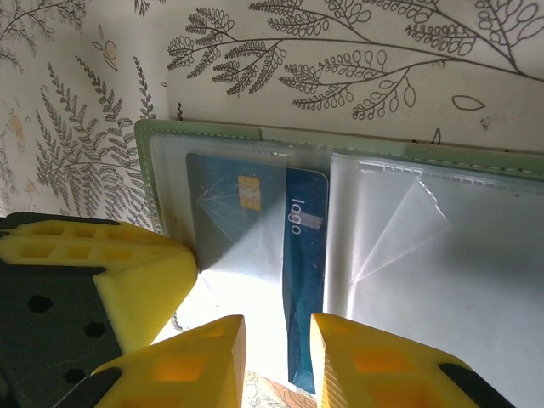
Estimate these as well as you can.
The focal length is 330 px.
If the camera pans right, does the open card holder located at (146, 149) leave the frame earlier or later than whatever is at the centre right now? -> Earlier
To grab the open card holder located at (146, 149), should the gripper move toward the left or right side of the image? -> Left
